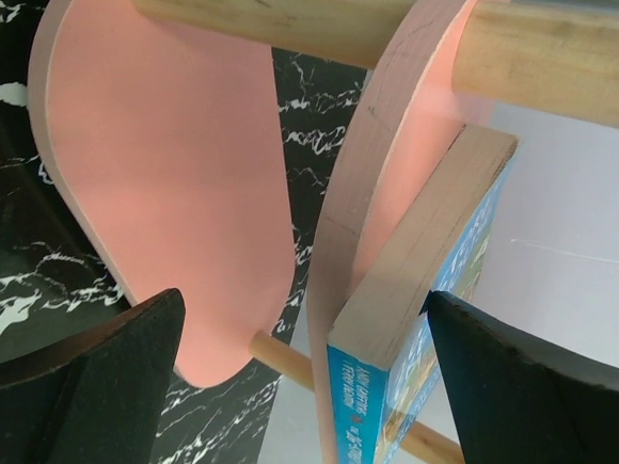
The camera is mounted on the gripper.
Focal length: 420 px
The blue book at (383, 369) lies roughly 3.9 cm from the fingertips.
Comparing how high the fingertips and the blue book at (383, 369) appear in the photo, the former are higher.
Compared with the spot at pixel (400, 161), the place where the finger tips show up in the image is lower.
